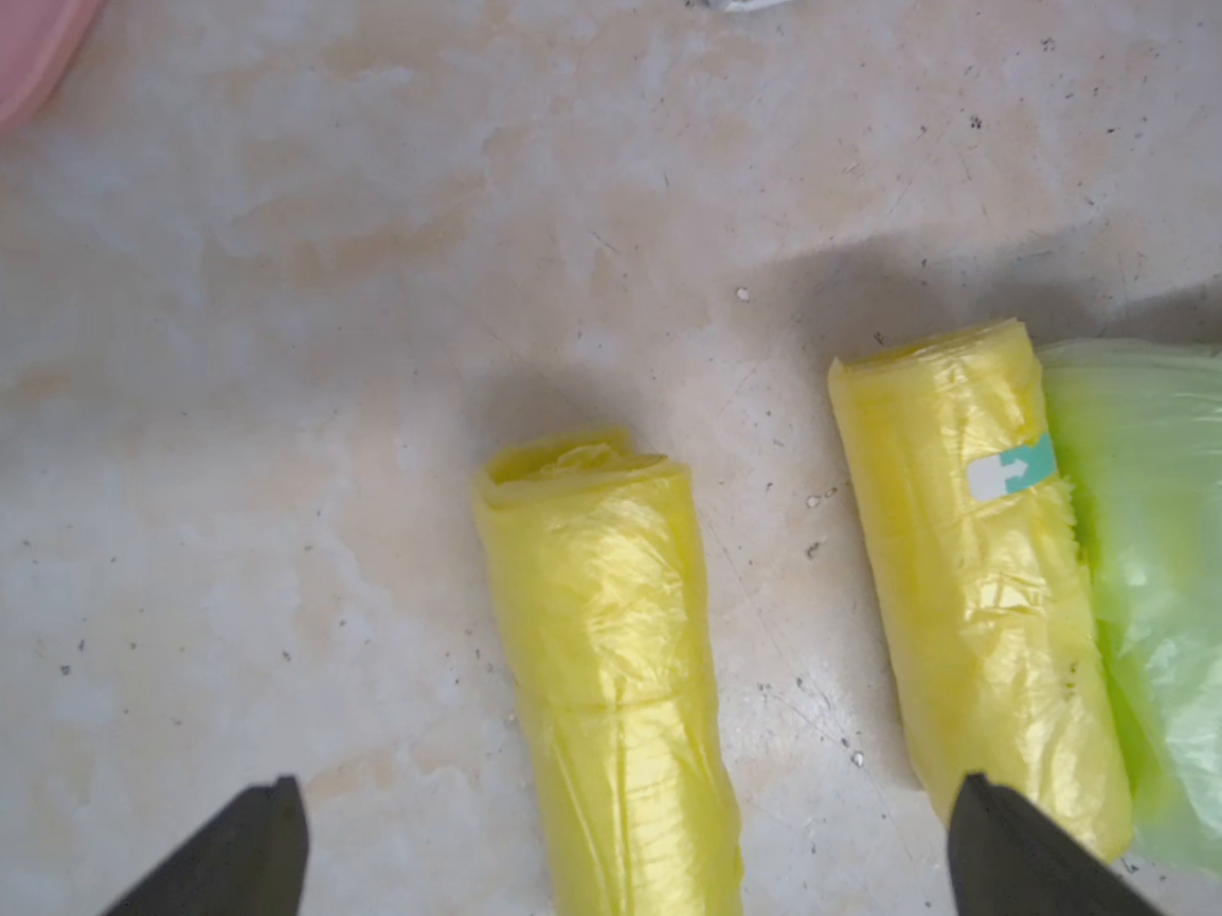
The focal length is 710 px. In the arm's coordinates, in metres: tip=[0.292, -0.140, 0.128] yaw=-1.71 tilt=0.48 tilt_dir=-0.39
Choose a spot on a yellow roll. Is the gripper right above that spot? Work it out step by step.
Yellow roll: pixel (586, 510)
Going straight down, the gripper lands at: (569, 636)
Offset right in the picture ~ 0.004 m
Offset up in the picture ~ 0.027 m
Picture right, in the arm's axes = (cos(yaw), sin(yaw)) = (cos(-1.71), sin(-1.71)) = (-0.139, -0.990)
Picture up, in the arm's axes = (-sin(yaw), cos(yaw)) = (0.990, -0.139)
Move = offset right * picture right + offset up * picture up = 0.004 * (-0.139, -0.990) + 0.027 * (0.990, -0.139) = (0.026, -0.008) m
Goal = tip + move = (0.292, -0.140) + (0.026, -0.008) = (0.318, -0.148) m
Distance to move = sqrt(0.026**2 + (-0.008)**2) = 0.027 m
Lined up (within 0.02 m)? 0.027 >= 0.02, so no
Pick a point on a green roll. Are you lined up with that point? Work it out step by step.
Green roll: pixel (1186, 444)
Going straight down, the gripper lands at: (569, 636)
Offset right in the picture ~ 0.145 m
Offset up in the picture ~ 0.041 m
Picture right, in the arm's axes = (cos(yaw), sin(yaw)) = (cos(-1.71), sin(-1.71)) = (-0.139, -0.990)
Picture up, in the arm's axes = (-sin(yaw), cos(yaw)) = (0.990, -0.139)
Move = offset right * picture right + offset up * picture up = 0.145 * (-0.139, -0.990) + 0.041 * (0.990, -0.139) = (0.020, -0.149) m
Goal = tip + move = (0.292, -0.140) + (0.020, -0.149) = (0.312, -0.289) m
Distance to move = sqrt(0.020**2 + (-0.149)**2) = 0.150 m
Lined up (within 0.02 m)? 0.150 >= 0.02, so no
